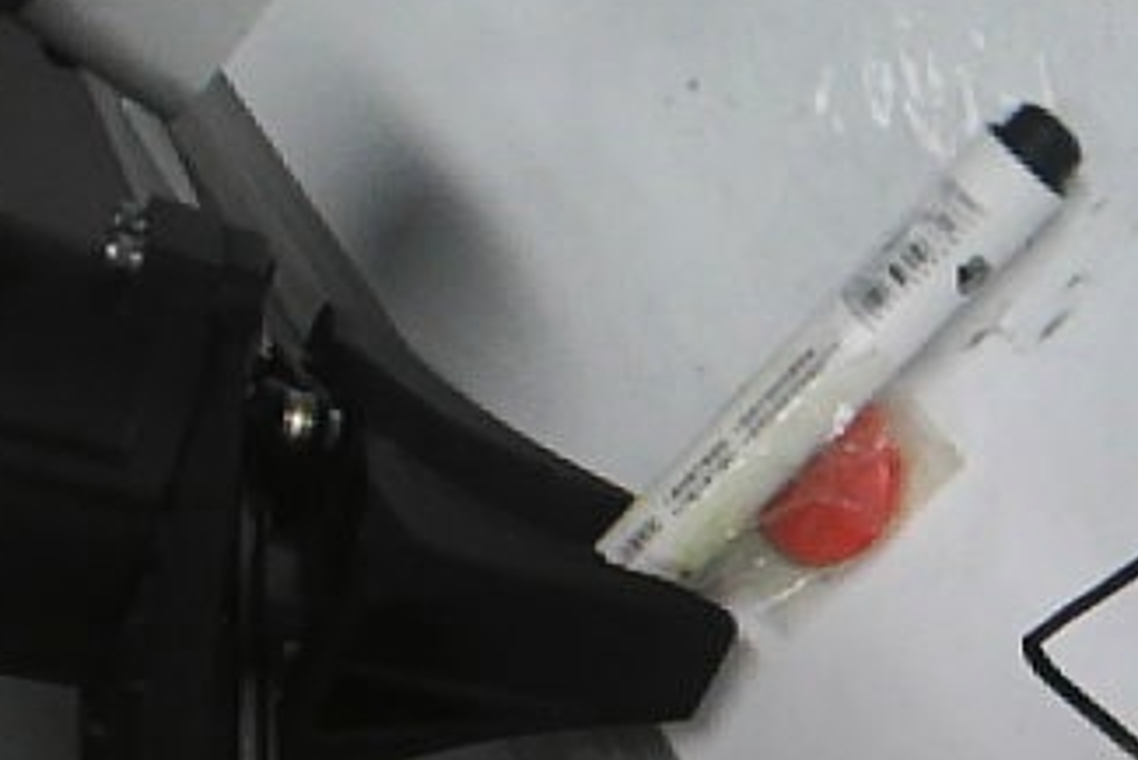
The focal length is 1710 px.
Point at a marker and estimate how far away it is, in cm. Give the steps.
Location: (999, 194)
Opposite edges: (646, 570), (1062, 125)
Apparent size = sqrt((1062 - 646)**2 + (570 - 125)**2) = 609 px
Physical size ~ 9.7 cm
Distance = focal length * physical size / apparent size = 1710 * 9.7 / 609 = 27.2 cm
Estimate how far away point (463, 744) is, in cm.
26.1
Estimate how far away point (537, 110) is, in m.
0.34
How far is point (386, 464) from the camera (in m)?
0.25
